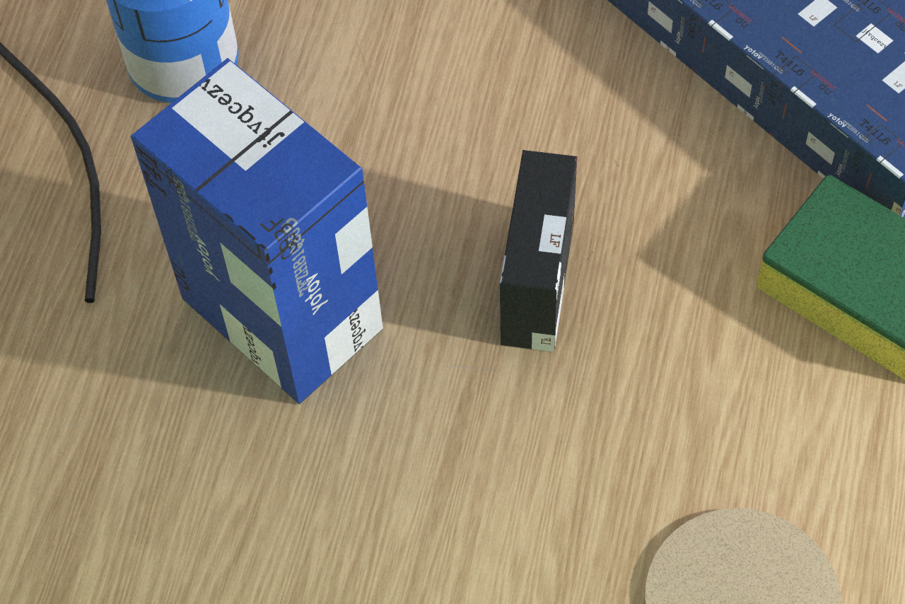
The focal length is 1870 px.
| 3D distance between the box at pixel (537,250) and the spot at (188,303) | 20.0 centimetres |
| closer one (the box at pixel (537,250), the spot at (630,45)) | the box at pixel (537,250) |
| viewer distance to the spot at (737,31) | 102.9 centimetres |
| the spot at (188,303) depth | 101.2 centimetres |
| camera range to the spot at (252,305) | 91.9 centimetres |
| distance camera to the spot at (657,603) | 92.0 centimetres |
